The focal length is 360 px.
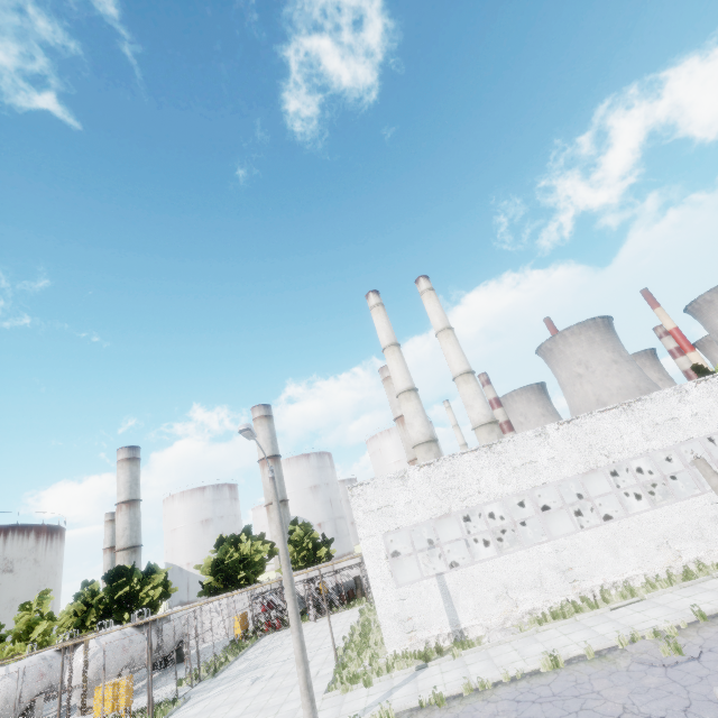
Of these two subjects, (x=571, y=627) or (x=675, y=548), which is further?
(x=675, y=548)

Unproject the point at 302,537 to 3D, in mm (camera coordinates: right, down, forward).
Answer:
(-6475, 20452, 41031)

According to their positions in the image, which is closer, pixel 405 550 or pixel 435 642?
pixel 435 642

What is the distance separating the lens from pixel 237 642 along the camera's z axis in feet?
93.5

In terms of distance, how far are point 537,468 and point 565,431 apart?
267cm

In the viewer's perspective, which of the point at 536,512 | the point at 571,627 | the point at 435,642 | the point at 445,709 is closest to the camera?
the point at 445,709

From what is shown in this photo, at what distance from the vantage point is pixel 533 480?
18.8 m

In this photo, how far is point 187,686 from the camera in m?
22.8

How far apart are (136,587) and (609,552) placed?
149 ft

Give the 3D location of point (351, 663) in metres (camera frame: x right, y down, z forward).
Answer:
(-0.35, 14.46, 17.05)

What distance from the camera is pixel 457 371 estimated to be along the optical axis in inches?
1651

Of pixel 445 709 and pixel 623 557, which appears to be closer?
pixel 445 709

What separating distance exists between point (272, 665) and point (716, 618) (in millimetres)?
22012

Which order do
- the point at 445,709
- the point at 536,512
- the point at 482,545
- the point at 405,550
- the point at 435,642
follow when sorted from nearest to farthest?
the point at 445,709, the point at 435,642, the point at 536,512, the point at 482,545, the point at 405,550

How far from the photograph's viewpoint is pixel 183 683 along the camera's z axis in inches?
915

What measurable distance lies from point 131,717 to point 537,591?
21531 millimetres

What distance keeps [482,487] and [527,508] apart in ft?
64.8

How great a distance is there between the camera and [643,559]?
17.0 m

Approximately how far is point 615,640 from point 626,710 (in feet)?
12.8

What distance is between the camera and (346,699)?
14.2 metres

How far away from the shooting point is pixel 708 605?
12.9m

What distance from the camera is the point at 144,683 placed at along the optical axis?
2697 cm

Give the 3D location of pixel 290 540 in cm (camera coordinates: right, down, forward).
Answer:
(-796, 2090, 4141)
